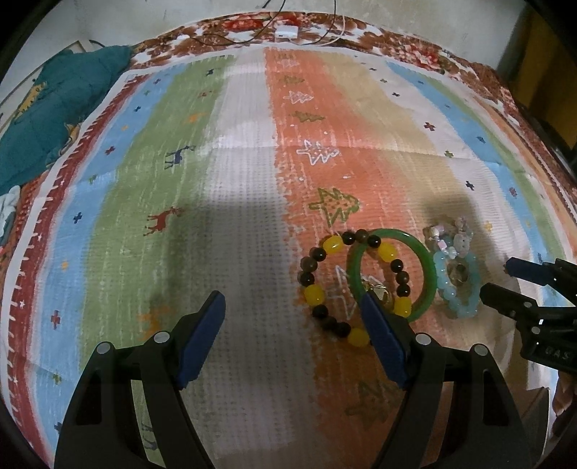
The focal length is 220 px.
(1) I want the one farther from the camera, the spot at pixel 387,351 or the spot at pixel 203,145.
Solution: spot at pixel 203,145
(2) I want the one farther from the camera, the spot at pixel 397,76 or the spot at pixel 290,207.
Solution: spot at pixel 397,76
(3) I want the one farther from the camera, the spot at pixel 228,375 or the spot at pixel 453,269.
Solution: spot at pixel 453,269
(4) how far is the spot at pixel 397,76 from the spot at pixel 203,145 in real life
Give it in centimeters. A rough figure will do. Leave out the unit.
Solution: 46
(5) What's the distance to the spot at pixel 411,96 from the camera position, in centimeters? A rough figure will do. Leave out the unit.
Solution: 31
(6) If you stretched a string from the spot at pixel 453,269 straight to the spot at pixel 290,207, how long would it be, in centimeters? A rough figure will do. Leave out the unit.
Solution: 15
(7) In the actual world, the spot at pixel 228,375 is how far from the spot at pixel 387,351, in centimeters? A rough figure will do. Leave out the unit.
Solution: 9
